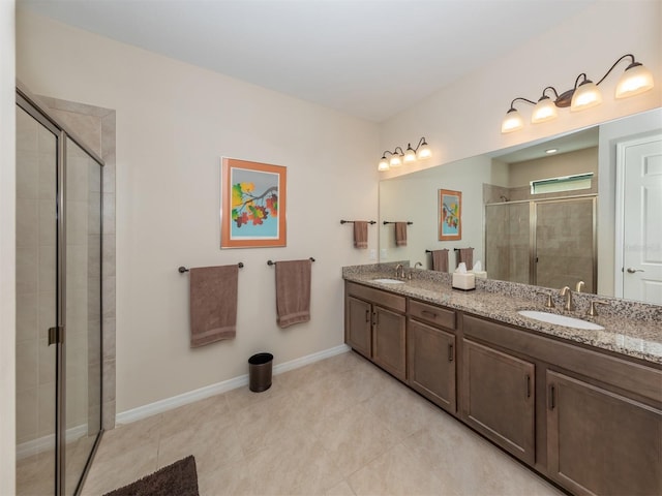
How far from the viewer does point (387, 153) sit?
119 inches

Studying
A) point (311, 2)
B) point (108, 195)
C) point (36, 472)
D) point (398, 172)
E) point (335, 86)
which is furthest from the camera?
point (398, 172)

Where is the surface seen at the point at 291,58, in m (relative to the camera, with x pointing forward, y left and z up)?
(1.99, 0.31, 1.47)

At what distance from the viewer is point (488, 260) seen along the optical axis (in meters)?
2.16

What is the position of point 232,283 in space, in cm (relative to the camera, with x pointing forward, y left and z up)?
(220, 84, -30)

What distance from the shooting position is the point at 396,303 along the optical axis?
2.26 m

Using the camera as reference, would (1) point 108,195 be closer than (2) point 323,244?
Yes

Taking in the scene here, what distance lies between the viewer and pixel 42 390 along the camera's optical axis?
3.89 feet

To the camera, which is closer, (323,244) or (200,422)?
(200,422)

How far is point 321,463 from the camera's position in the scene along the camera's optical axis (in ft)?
5.00

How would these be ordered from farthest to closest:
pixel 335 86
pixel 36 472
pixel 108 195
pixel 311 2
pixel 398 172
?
pixel 398 172 > pixel 335 86 > pixel 108 195 > pixel 311 2 > pixel 36 472

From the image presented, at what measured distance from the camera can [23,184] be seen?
1.10 m

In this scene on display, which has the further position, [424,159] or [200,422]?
[424,159]

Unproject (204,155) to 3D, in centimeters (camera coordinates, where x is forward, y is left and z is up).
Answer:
(210, 104, 76)

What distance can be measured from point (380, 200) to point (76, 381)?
9.68 feet

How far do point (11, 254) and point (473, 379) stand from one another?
2.15m

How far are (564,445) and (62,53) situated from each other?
3652 mm

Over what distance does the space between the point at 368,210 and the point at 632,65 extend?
6.89 feet

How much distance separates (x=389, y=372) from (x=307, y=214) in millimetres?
1710

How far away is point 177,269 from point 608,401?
2643 millimetres

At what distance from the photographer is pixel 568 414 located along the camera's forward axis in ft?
4.10

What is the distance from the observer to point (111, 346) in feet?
5.93

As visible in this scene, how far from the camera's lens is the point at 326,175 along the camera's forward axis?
2727 millimetres
